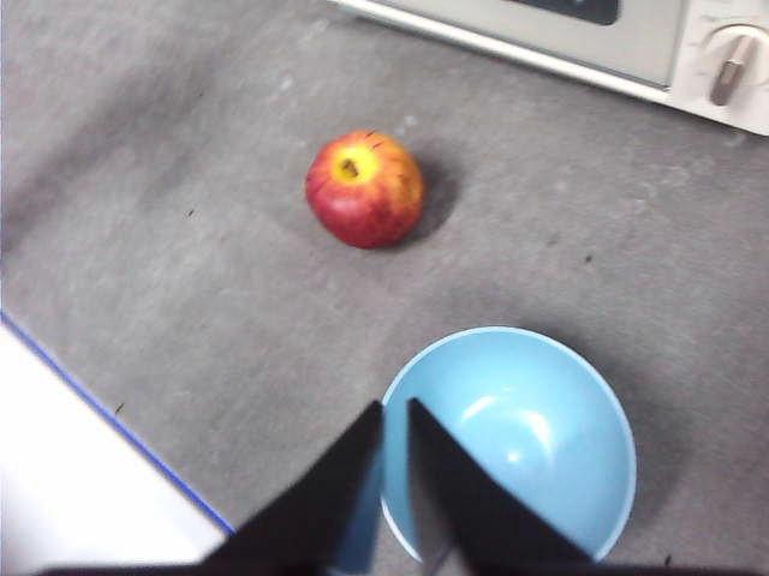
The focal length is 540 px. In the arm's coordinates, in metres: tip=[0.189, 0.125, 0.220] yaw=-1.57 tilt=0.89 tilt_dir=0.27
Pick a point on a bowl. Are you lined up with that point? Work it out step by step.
Bowl: pixel (510, 442)
Going straight down, the gripper lands at: (506, 504)
Error right in the picture ≈ 0.005 m
Error up in the picture ≈ 0.032 m
Picture right, in the arm's axes = (cos(yaw), sin(yaw)) = (cos(-1.57), sin(-1.57)) = (0.001, -1.000)
Picture up, in the arm's axes = (-sin(yaw), cos(yaw)) = (1.000, 0.001)
Move = error right × picture right + error up × picture up = 0.005 × (0.001, -1.000) + 0.032 × (1.000, 0.001) = (0.032, -0.005) m
Target = tip + move = (0.189, 0.125) + (0.032, -0.005) = (0.221, 0.120) m
Distance to move = √(0.032² + (-0.005)²) = 0.032 m
Lined up (within 0.02 m)? 0.032 ≥ 0.02, so no
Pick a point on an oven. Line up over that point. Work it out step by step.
Oven: pixel (624, 41)
Going straight down, the gripper lands at: (506, 504)
Error right in the picture ≈ 0.096 m
Error up in the picture ≈ 0.241 m
Picture right, in the arm's axes = (cos(yaw), sin(yaw)) = (cos(-1.57), sin(-1.57)) = (0.001, -1.000)
Picture up, in the arm's axes = (-sin(yaw), cos(yaw)) = (1.000, 0.001)
Move = error right × picture right + error up × picture up = 0.096 × (0.001, -1.000) + 0.241 × (1.000, 0.001) = (0.241, -0.096) m
Target = tip + move = (0.189, 0.125) + (0.241, -0.096) = (0.430, 0.029) m
Distance to move = √(0.241² + (-0.096)²) = 0.259 m
Already lined up (within 0.02 m)? 0.259 ≥ 0.02, so no
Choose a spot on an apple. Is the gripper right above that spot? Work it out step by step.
Apple: pixel (365, 189)
Going straight down, the gripper lands at: (506, 504)
Error right in the picture ≈ -0.059 m
Error up in the picture ≈ 0.169 m
Picture right, in the arm's axes = (cos(yaw), sin(yaw)) = (cos(-1.57), sin(-1.57)) = (0.001, -1.000)
Picture up, in the arm's axes = (-sin(yaw), cos(yaw)) = (1.000, 0.001)
Move = error right × picture right + error up × picture up = -0.059 × (0.001, -1.000) + 0.169 × (1.000, 0.001) = (0.169, 0.059) m
Target = tip + move = (0.189, 0.125) + (0.169, 0.059) = (0.358, 0.184) m
Distance to move = √(0.169² + 0.059²) = 0.179 m
Lined up (within 0.02 m)? 0.179 ≥ 0.02, so no
